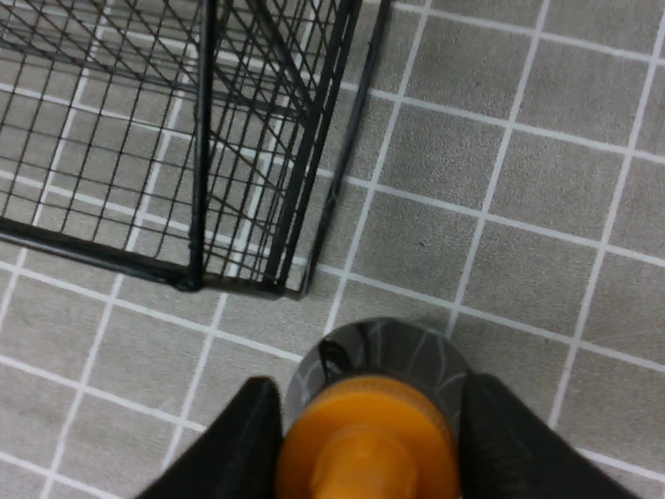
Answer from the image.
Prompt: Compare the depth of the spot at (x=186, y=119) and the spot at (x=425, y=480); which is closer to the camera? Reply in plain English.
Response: the spot at (x=425, y=480)

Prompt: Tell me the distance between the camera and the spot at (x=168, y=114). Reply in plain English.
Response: Roughly 0.289 meters from the viewpoint.

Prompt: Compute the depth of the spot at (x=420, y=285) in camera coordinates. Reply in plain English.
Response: It's 0.261 meters away.

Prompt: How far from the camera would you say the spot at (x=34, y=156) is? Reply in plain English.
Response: It's roughly 0.295 meters from the lens.

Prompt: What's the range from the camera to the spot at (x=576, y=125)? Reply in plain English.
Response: It's roughly 0.262 meters from the lens.

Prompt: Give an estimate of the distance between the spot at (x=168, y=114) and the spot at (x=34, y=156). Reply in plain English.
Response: Around 0.066 meters.

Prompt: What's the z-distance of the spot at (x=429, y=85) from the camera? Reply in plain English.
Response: Depth: 0.273 meters.

